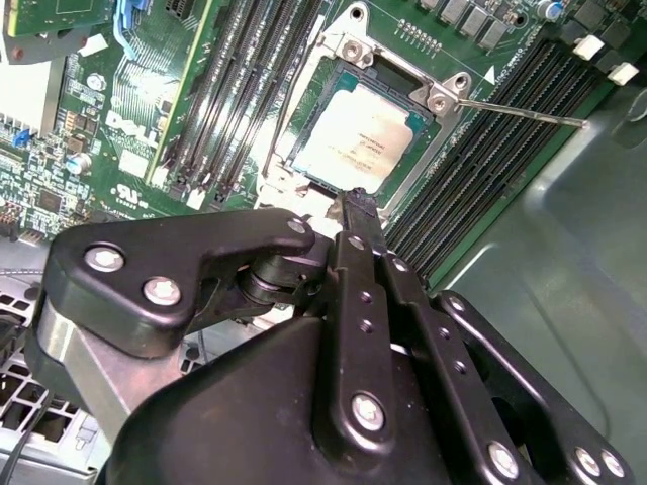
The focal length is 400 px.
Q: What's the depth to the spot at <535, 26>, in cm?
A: Roughly 17.0 centimetres from the viewpoint.
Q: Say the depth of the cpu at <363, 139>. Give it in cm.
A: The cpu at <363, 139> sits about 19.0 centimetres away.
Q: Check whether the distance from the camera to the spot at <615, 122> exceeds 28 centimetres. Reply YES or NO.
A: NO
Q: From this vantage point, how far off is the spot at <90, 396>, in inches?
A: 2.6 inches, roughly.
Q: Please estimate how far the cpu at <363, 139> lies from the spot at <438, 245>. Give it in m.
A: Just about 0.079 metres.
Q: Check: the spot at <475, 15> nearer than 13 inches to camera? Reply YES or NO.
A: YES
